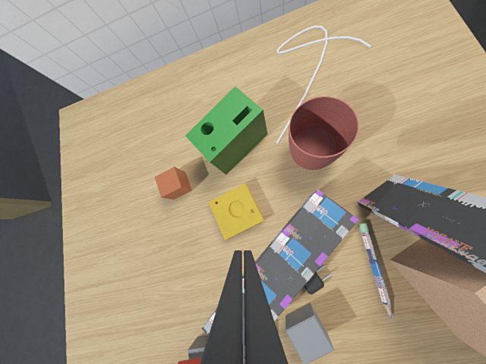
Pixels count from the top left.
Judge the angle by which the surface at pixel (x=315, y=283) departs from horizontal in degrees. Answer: 2
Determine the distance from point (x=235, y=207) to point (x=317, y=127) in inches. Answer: 7.1
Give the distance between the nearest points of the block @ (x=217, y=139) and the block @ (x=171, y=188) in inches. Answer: 1.9
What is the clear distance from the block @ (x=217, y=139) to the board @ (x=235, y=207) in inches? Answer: 1.3
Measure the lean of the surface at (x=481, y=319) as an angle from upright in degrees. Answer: 0
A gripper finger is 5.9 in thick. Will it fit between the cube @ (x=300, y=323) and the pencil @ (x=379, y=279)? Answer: Nope
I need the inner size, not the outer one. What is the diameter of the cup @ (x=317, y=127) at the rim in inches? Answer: 3.0
